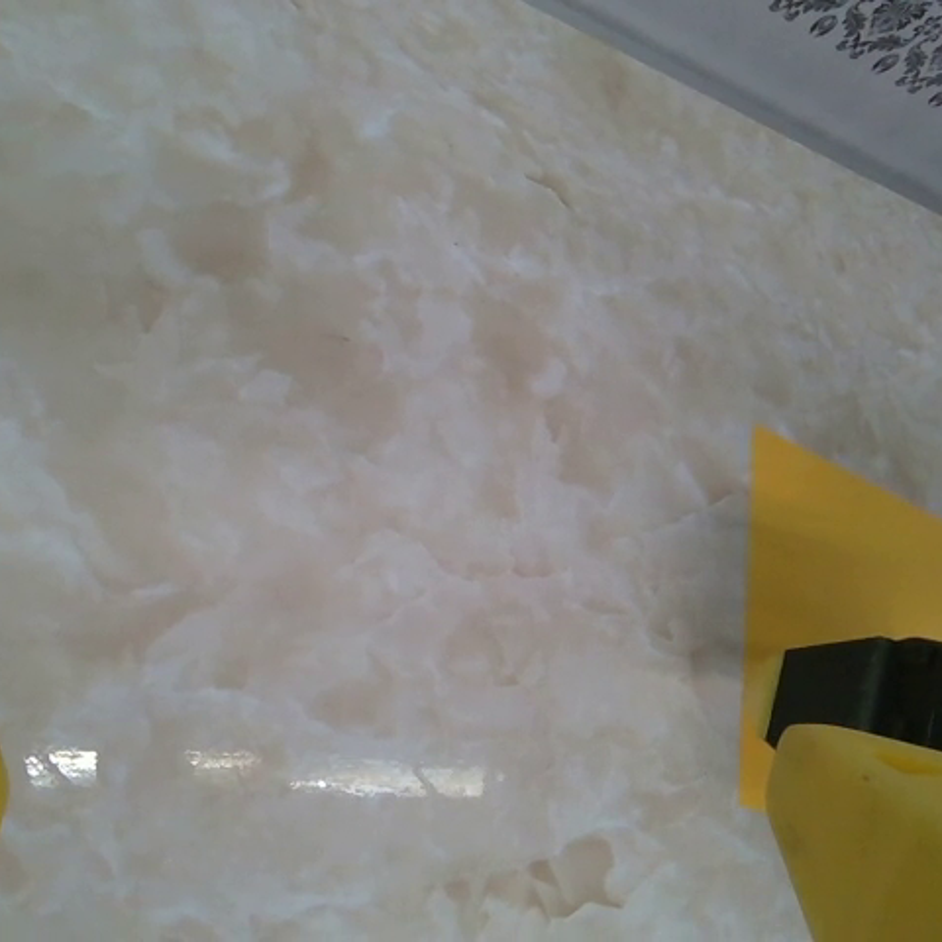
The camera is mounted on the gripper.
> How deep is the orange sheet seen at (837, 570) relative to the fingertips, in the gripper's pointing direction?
Roughly 274 mm.
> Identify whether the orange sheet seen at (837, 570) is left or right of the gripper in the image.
Right.
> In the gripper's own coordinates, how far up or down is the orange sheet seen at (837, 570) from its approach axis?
Down: 149 mm.
